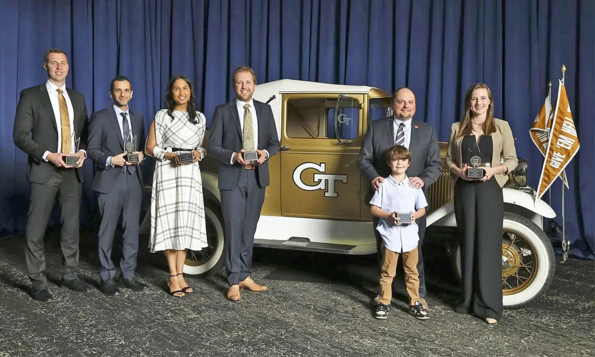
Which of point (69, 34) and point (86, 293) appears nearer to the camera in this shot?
point (86, 293)

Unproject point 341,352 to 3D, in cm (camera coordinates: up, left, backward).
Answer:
(-95, -24, -288)

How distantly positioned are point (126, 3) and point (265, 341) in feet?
16.2

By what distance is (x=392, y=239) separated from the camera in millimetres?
3383

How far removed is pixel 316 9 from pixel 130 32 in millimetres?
2318

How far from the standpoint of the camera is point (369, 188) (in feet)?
11.8

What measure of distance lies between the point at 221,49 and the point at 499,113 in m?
3.14

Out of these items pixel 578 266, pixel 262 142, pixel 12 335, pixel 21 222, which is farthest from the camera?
pixel 21 222

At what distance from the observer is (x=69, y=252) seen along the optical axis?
390cm

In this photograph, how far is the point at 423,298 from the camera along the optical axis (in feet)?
11.8

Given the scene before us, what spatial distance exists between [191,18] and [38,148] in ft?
10.6

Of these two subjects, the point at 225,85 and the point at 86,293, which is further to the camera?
the point at 225,85

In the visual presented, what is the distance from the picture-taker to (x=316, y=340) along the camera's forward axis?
3045 mm

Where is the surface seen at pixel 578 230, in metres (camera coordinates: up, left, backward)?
(-0.52, -2.77, -5.22)

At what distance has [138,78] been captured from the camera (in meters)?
6.39

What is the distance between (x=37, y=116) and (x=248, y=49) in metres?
2.95

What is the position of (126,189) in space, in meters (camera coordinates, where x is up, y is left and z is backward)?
(-0.08, 1.23, -3.82)

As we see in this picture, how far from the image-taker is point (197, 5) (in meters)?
6.24

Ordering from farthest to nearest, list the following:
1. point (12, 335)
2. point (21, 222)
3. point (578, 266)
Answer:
point (21, 222) > point (578, 266) > point (12, 335)

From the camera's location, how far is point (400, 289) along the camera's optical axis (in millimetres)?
4000

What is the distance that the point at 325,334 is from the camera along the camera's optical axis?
10.3 feet

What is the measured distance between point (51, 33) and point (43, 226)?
11.7 feet

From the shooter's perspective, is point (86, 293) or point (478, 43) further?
point (478, 43)
